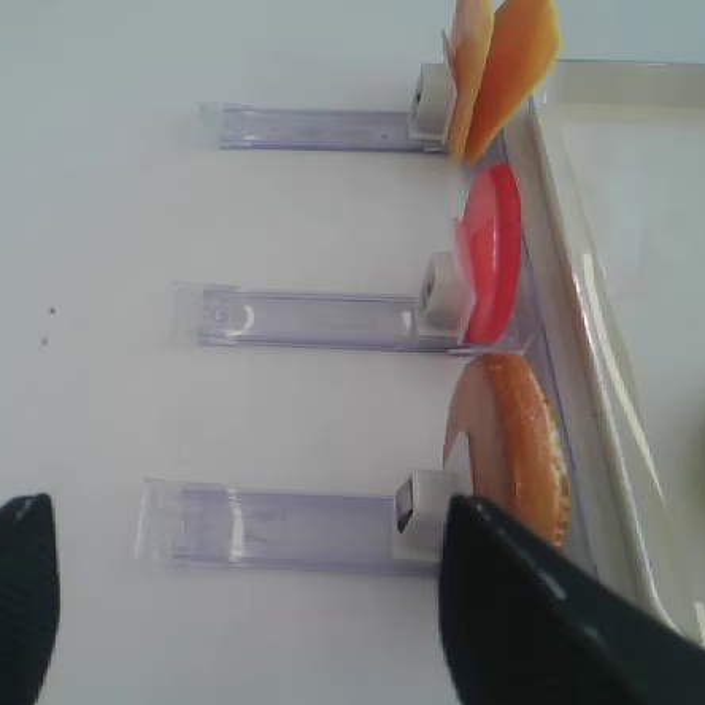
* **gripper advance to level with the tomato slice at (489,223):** 22.8cm.
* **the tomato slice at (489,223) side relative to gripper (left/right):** Right.
